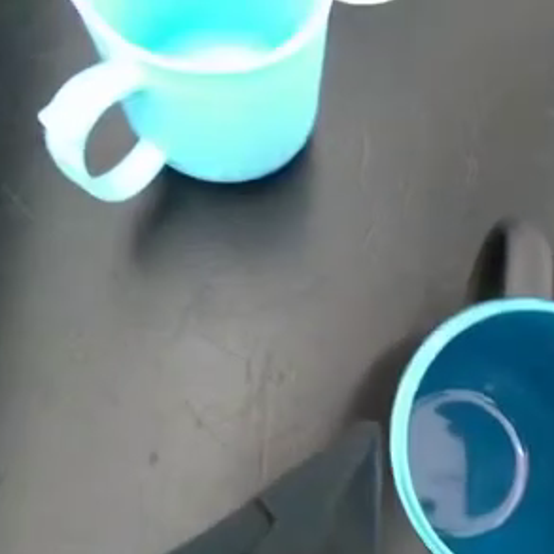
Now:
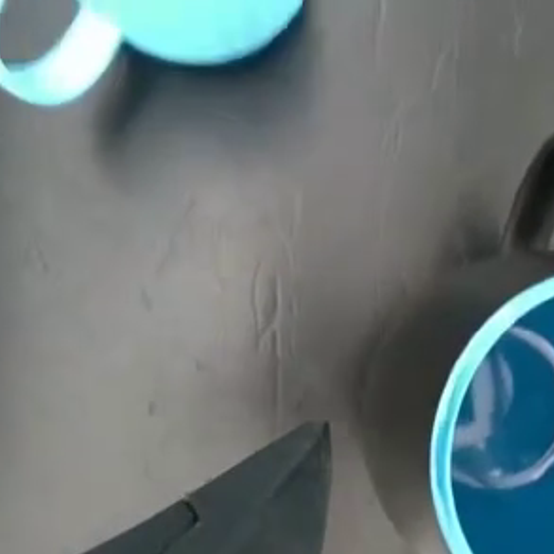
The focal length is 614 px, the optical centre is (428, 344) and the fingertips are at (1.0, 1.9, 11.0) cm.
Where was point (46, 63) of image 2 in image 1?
[108, 174]
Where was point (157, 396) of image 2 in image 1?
[158, 448]
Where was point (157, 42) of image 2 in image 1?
[191, 165]
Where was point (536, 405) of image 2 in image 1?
[495, 467]
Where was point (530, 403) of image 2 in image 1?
[489, 463]
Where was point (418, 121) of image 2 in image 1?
[392, 232]
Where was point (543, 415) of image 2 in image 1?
[501, 473]
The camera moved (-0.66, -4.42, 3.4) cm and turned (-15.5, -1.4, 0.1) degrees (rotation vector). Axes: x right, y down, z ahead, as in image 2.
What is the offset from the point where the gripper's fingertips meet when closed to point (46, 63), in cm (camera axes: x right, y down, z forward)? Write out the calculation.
Same point in image 1: (108, 174)
Lens distortion: small
Corrected for the turn = (108, 174) rotated by (15.5, 1.4, -0.1) degrees = (89, -20)
Shift in y = -20 - 63 = -83 px
Pixels from centre = -20 - 344 = -364 px
Depth = (focal length · move down - pixels from centre · move ahead) / shift = (614 · (-4.42) - (-364) · 3.4) / (-83) = (-2713.88 - (-1237.6)) / (-83) = -1476.28 / (-83) = 17.8 cm
Right of the camera ≈ -11.3 cm
Down from the camera ≈ -8.2 cm
Offset = (right, down, depth) - fingertips = (-11.3, -8.2, 17.8) - (1.0, 1.9, 11.0) = (-12.3, -10.1, 6.8) cm
Between the fingers? no
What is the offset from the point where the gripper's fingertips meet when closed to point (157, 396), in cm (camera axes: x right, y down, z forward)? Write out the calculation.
Same point in image 1: (158, 448)
Lens distortion: small
Corrected for the turn = (158, 448) rotated by (15.5, 1.4, -0.1) degrees = (178, 281)
Shift in y = 281 - 396 = -115 px
Pixels from centre = 281 - 344 = -63 px
Depth = (focal length · move down - pixels from centre · move ahead) / shift = (614 · (-4.42) - (-63) · 3.4) / (-115) = (-2713.88 - (-214.2)) / (-115) = -2499.68 / (-115) = 21.7 cm
Right of the camera = (x - centre x) · depth / focal length = (157 - 428) · 21.7 / 614 = -9.6 cm
Down from the camera = (y - centre y) · depth / focal length = (396 - 344) · 21.7 / 614 = 1.8 cm
Offset = (right, down, depth) - fingertips = (-9.6, 1.8, 21.7) - (1.0, 1.9, 11.0) = (-10.6, -0.1, 10.7) cm
Between the fingers? no
